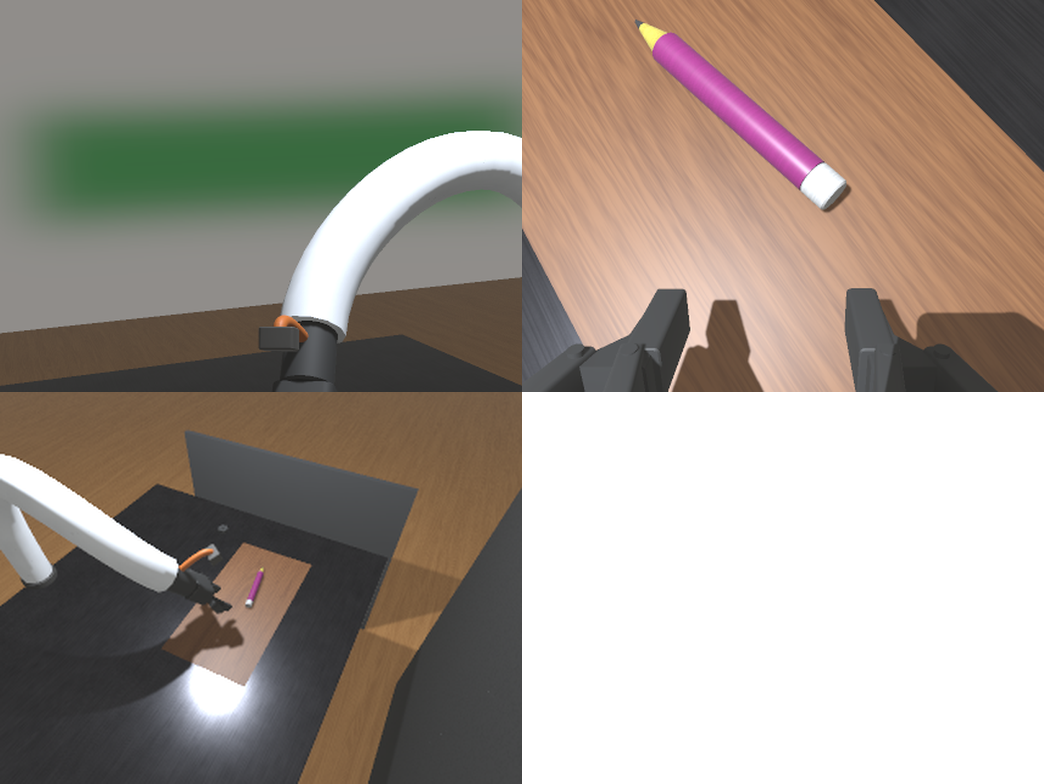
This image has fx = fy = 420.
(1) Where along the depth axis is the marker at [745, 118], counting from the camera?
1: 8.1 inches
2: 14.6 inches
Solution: 1
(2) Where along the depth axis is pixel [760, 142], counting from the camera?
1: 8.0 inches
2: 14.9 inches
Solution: 1
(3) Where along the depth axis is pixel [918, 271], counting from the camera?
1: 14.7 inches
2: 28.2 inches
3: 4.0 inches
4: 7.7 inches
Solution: 4
